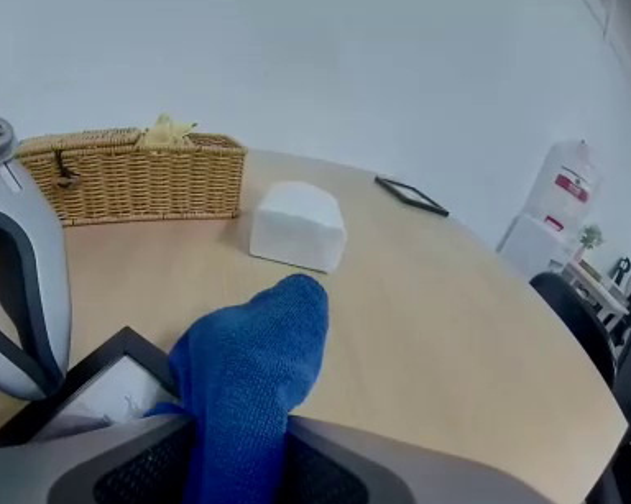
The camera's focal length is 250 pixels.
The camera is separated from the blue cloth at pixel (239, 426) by 7 centimetres.
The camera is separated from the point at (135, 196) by 23 centimetres.
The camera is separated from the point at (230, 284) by 20 centimetres.
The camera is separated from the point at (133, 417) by 8 centimetres.
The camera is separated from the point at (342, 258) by 30 centimetres.
